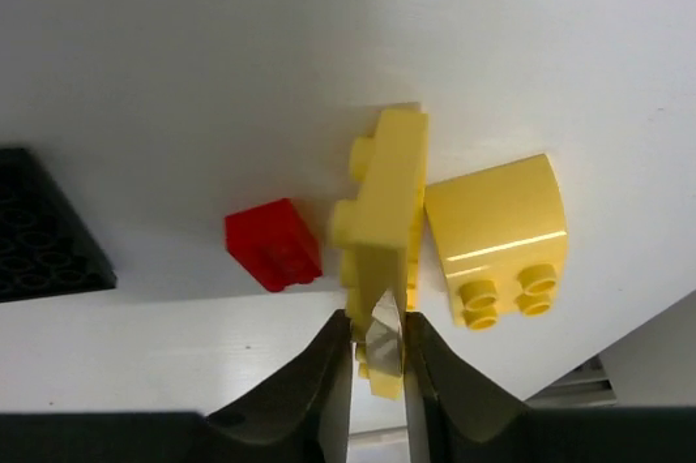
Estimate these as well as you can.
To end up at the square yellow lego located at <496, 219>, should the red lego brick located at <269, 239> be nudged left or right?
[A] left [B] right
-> B
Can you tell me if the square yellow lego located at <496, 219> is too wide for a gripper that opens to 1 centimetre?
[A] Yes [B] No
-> A
